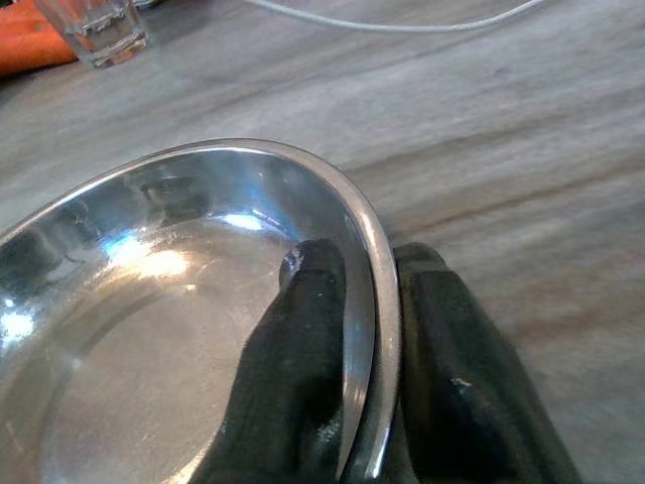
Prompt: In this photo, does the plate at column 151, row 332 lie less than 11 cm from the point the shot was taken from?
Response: Nope

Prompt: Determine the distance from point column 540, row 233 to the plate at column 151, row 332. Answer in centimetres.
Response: 12.6 cm

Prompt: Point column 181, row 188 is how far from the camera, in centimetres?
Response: 16.2 cm

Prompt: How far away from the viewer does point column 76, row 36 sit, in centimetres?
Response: 31.2 cm

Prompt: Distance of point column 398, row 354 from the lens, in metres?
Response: 0.072 m

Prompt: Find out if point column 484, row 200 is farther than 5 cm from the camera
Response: Yep

